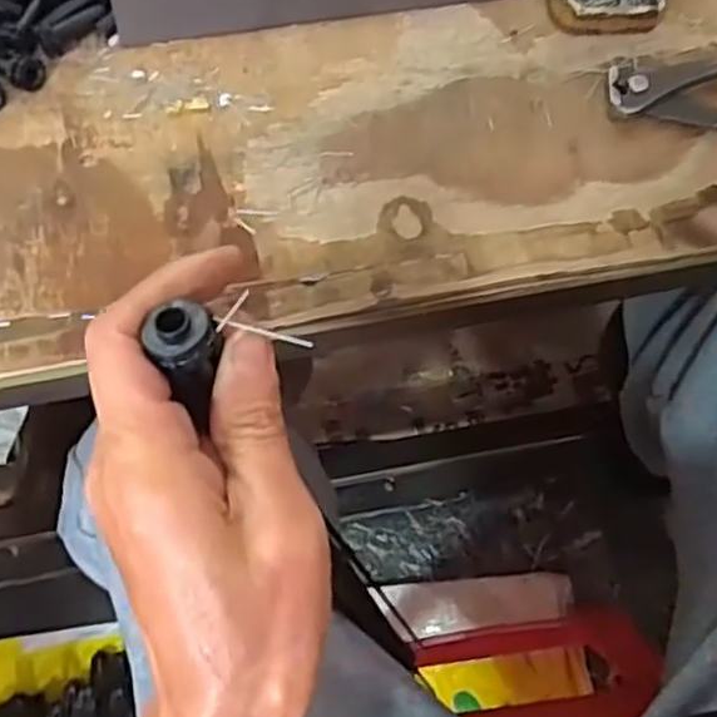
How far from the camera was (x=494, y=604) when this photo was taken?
1.008m

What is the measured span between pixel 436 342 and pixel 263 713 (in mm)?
897

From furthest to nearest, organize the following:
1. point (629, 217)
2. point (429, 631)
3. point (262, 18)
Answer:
1. point (429, 631)
2. point (262, 18)
3. point (629, 217)

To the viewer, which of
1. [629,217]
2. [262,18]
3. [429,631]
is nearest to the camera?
[629,217]

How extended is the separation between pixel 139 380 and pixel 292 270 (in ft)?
0.556

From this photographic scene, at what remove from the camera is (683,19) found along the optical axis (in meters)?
0.409

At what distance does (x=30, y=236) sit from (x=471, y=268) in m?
0.212

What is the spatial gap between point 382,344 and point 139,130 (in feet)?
2.390

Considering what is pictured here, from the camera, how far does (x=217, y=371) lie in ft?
0.790

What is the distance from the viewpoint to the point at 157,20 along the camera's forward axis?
42.1 centimetres

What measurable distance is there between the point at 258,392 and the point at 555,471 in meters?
0.882

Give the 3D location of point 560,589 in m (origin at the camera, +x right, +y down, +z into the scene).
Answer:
(0.250, 0.282, 1.027)

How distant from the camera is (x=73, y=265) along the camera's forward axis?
0.391 m

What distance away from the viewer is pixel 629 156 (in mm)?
393

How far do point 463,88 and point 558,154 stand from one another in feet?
0.198

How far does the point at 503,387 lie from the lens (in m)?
1.089

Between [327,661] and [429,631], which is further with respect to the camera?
[429,631]

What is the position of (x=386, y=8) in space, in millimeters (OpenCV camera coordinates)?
(15, -187, 422)

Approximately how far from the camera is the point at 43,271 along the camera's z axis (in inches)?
15.38

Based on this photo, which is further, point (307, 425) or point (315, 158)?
point (307, 425)

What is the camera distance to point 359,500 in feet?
3.505

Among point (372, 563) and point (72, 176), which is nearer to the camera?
point (72, 176)

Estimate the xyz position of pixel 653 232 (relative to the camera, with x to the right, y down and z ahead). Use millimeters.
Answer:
(141, -60, 382)
